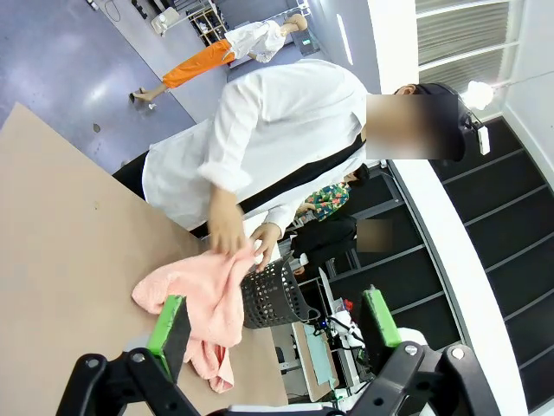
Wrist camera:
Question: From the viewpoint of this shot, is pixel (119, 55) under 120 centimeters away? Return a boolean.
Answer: false

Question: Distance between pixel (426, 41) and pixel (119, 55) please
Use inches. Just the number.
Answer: 136.5

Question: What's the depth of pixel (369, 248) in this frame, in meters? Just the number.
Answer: 4.320

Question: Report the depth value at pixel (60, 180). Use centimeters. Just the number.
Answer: 48.3

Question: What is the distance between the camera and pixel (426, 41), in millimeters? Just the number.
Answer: 3139

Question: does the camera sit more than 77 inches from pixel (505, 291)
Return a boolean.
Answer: true

